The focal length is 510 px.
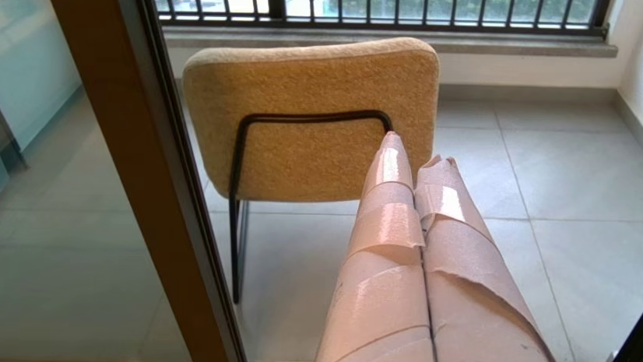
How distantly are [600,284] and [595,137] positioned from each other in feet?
2.792

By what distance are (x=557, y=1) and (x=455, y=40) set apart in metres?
0.469

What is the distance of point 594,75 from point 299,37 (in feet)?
4.354

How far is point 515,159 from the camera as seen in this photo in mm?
1987

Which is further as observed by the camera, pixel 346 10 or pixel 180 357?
pixel 346 10

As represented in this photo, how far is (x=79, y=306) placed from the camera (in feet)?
3.405

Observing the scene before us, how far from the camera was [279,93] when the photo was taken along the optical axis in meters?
1.049

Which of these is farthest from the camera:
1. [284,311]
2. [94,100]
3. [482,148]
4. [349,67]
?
[482,148]

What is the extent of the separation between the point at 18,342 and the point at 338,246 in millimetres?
878

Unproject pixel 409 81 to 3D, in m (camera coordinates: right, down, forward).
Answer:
(0.184, -0.206, 1.058)

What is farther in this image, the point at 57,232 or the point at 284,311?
the point at 284,311

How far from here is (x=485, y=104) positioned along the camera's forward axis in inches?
91.09

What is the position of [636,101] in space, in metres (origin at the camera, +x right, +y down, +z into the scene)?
(1.353, -0.344, 2.072)

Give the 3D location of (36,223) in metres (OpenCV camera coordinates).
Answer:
(-0.481, 0.073, 0.899)

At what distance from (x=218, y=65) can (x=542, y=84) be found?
175.2 centimetres

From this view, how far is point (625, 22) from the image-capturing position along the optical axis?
2.038m

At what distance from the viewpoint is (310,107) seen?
3.517ft

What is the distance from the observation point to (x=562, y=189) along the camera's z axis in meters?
1.834

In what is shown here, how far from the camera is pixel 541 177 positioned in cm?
189.8

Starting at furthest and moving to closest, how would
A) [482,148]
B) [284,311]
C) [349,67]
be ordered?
1. [482,148]
2. [284,311]
3. [349,67]

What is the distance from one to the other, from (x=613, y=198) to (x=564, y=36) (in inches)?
31.76

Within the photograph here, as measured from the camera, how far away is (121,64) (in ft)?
2.190

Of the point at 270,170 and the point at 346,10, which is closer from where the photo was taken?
the point at 270,170
